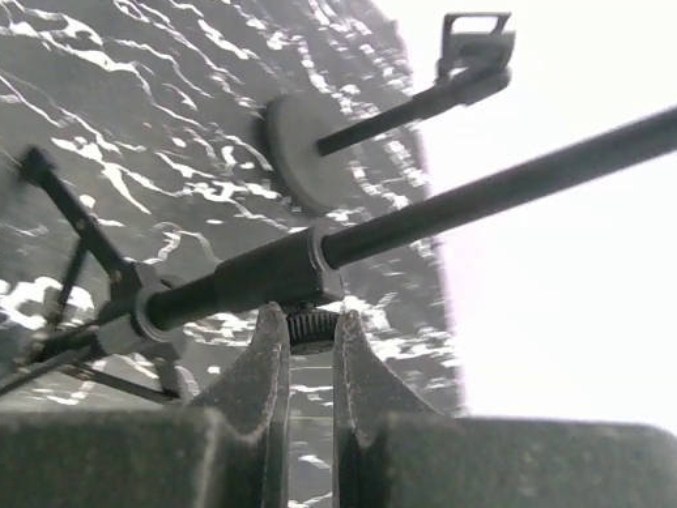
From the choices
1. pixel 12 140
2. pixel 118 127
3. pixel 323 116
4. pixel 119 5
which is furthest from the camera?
pixel 323 116

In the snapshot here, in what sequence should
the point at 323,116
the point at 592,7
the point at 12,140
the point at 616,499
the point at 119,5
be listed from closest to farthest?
1. the point at 616,499
2. the point at 12,140
3. the point at 119,5
4. the point at 323,116
5. the point at 592,7

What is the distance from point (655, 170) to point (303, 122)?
41.7cm

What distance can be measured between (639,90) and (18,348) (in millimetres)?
690

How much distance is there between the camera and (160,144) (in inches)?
13.16

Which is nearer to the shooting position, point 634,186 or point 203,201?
point 203,201

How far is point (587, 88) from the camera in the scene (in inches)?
26.07

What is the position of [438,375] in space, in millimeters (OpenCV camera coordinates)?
(116, 141, 600)

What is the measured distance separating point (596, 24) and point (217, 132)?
0.56m

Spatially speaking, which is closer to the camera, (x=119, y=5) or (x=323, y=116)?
(x=119, y=5)

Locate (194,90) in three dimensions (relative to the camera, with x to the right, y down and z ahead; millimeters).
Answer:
(-108, -121, 376)

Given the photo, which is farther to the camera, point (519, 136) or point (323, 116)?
point (519, 136)

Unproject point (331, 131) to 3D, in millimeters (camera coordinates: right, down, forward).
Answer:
(-7, -120, 501)

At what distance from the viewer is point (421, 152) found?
76.3 cm

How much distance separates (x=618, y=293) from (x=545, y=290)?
0.08 metres

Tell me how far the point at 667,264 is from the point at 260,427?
0.62 m

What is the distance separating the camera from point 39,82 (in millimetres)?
272

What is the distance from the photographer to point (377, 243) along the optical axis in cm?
15.0

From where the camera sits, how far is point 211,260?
0.34 m

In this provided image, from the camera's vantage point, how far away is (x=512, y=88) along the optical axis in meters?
0.72

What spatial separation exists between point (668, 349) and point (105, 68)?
1.929ft

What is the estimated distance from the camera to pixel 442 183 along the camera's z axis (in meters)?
0.74

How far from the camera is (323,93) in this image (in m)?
0.55
